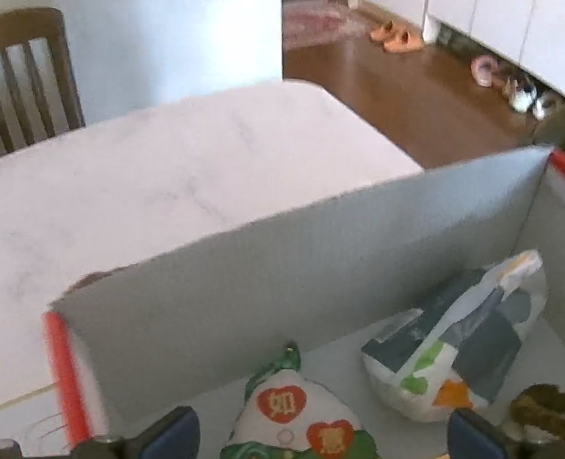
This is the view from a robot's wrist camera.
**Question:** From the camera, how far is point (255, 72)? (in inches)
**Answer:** Looks like 48.1 in.

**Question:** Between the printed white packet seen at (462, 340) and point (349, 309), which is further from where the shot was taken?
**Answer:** Point (349, 309) is more distant.

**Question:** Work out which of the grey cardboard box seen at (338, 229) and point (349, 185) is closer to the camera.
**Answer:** The grey cardboard box seen at (338, 229) is the nearer one.

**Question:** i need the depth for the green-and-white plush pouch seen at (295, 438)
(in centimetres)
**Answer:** Close to 19.0 cm.

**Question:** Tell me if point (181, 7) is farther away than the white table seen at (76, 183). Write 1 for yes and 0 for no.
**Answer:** 1

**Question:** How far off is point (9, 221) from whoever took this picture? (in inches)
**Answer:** Close to 14.6 in.

